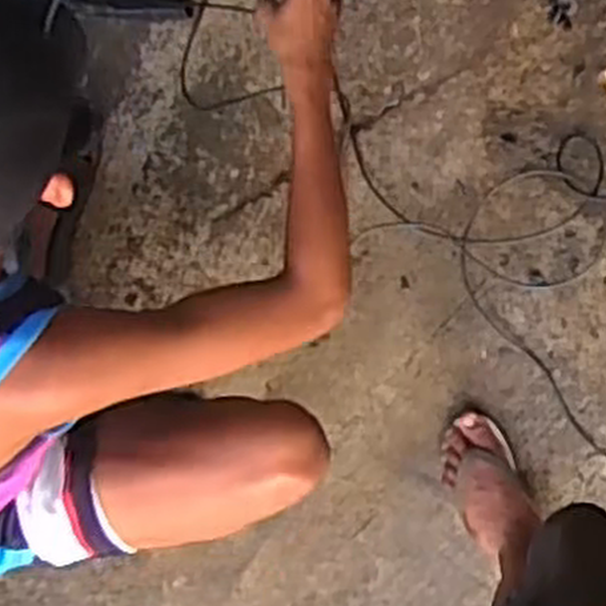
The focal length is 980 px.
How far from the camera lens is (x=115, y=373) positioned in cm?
96.2

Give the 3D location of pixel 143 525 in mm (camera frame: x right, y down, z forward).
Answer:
(-161, 227, 1099)

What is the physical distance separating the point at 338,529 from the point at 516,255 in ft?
1.501

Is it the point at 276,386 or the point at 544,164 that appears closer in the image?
the point at 544,164

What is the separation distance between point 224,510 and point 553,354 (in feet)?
1.470

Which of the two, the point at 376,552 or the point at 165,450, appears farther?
the point at 376,552

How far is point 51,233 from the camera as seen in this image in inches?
55.04

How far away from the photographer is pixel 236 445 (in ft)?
3.575

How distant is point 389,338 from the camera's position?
4.301ft

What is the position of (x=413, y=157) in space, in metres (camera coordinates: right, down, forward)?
(0.142, -0.187, 1.243)

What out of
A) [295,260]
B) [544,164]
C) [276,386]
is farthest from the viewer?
[276,386]

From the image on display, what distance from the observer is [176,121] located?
1.337 metres

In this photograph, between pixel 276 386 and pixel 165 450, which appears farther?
pixel 276 386

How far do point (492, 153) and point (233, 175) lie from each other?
35.1 cm

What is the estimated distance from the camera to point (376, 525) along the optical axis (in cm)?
137.5

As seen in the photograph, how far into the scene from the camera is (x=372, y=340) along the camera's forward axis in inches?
52.05

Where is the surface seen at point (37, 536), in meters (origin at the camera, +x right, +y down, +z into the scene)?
(-0.279, 0.245, 1.157)

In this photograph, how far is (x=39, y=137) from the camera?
737 mm

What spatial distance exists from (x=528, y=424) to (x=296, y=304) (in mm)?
425

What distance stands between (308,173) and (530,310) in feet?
1.272

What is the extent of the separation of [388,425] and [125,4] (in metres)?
0.655

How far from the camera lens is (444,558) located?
4.433 ft

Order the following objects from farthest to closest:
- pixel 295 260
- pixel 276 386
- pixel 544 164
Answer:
pixel 276 386, pixel 544 164, pixel 295 260
